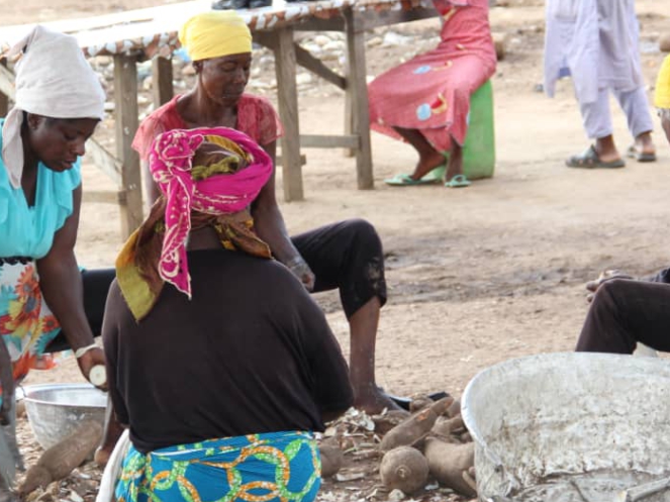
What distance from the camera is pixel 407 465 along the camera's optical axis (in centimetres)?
724

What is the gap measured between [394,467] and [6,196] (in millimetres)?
1377

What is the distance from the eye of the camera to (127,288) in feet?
18.6

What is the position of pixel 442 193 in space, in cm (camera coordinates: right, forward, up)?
(69, 1629, 37)

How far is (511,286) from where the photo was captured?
1224 cm

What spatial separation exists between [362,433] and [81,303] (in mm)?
1091

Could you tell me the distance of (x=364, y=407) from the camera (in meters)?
8.45

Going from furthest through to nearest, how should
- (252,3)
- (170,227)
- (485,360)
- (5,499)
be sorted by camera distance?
(252,3) → (485,360) → (5,499) → (170,227)

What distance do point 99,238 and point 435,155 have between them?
9.97 feet

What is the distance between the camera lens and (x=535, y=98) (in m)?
22.3

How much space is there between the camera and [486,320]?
11.1 m

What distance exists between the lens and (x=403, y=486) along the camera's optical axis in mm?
7267

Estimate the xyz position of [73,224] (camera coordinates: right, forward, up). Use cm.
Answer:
(-82, 783, 8)

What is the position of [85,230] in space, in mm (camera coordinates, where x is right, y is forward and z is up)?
(-1494, 15031, 121)

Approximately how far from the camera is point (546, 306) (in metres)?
11.4

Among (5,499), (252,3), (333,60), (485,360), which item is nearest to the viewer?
(5,499)

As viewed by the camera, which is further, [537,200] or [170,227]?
[537,200]

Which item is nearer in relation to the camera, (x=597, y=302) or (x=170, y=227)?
(x=170, y=227)

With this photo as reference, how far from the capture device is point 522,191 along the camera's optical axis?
16.2 metres

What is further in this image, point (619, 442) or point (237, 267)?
point (619, 442)

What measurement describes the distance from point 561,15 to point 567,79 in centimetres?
690

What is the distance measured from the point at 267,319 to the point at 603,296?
2.14 metres

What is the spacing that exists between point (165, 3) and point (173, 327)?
78.0 ft
